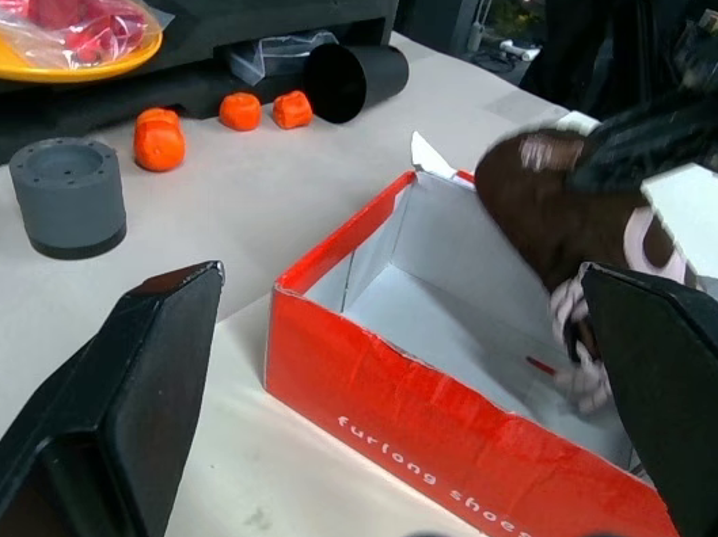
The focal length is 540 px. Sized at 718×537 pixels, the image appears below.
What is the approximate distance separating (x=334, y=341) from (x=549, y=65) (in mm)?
1031

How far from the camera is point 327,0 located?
56.7 cm

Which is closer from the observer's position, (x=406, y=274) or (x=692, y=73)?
(x=692, y=73)

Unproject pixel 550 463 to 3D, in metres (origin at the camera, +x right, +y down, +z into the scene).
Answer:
(0.075, 0.077, 0.210)

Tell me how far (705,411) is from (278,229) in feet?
1.159

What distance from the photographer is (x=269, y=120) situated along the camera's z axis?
53.5 cm

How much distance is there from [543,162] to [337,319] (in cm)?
13.0

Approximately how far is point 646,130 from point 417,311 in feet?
0.553

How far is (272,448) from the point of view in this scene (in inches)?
10.58

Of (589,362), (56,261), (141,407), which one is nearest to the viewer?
(141,407)

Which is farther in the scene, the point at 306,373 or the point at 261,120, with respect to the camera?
the point at 261,120

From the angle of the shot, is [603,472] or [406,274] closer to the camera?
[603,472]

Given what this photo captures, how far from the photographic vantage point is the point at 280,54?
1.737 feet

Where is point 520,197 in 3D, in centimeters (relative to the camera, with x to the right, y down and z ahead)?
(8.2, -3.6, 27.0)

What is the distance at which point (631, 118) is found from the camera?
0.258 m

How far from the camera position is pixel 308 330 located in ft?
0.799

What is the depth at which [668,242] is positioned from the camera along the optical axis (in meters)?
0.265

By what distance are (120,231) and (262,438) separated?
7.13 inches

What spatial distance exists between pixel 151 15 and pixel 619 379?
46.0 centimetres

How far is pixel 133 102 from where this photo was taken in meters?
0.451

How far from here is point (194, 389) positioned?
88mm

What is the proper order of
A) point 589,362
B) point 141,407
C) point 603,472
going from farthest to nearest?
point 589,362
point 603,472
point 141,407

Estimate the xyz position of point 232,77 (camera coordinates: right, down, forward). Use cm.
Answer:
(-12.4, -18.7, 51.6)
